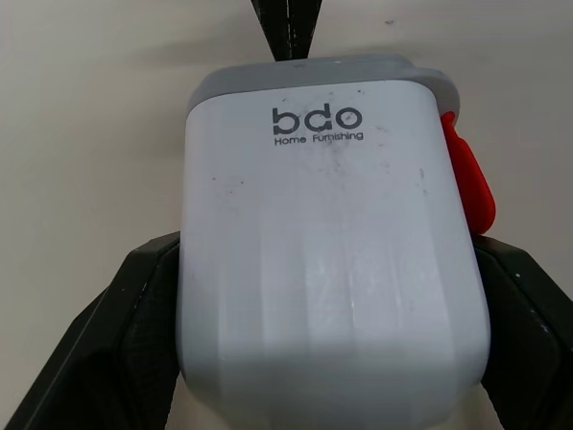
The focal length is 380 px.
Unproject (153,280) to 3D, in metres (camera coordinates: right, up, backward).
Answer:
(-0.025, -0.012, -0.070)

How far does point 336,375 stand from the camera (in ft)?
0.21

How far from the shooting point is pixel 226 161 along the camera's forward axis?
0.08 metres

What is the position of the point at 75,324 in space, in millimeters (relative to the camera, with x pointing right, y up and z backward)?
(-35, -18, -62)

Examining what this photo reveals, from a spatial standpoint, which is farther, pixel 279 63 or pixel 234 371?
pixel 279 63

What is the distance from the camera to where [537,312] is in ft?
0.20

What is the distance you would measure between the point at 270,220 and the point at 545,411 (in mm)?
57

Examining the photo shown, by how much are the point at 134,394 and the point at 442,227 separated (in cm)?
6.3

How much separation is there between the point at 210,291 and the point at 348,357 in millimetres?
27

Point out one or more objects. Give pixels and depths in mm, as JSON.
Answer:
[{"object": "white soap case", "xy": [329, 259], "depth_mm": 69}]

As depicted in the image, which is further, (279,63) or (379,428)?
(279,63)

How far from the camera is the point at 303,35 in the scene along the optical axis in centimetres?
11.3

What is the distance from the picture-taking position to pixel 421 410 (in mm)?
63

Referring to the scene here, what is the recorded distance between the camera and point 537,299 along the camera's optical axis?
0.06 metres

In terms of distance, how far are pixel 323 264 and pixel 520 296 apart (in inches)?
1.36

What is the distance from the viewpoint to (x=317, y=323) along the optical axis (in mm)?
64

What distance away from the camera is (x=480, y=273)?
78mm
